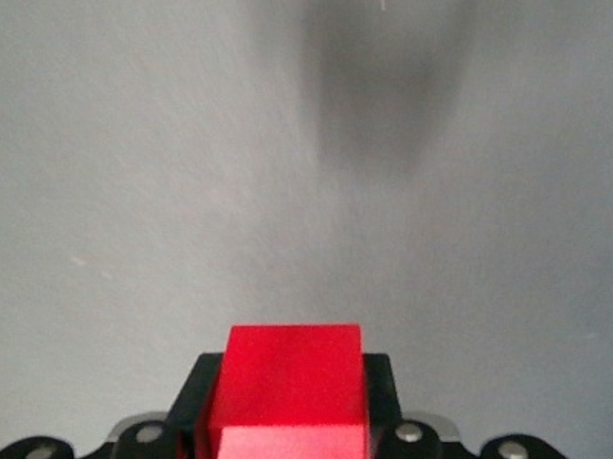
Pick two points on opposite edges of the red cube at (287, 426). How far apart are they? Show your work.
Actual span ≈ 3.4 cm
Endpoints: (209, 426), (368, 426)
Span in pixels = 368 − 209 = 159 px
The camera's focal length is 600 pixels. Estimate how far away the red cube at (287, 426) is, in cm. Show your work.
Depth = focal length × actual span ÷ span in pixels = 600 × 3.4 ÷ 159 = 12.8 cm
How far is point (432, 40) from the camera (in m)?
0.196
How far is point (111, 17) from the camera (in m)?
0.193
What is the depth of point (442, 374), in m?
0.268
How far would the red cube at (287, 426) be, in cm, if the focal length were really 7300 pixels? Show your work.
Depth = focal length × actual span ÷ span in pixels = 7300 × 3.4 ÷ 159 = 156.1 cm
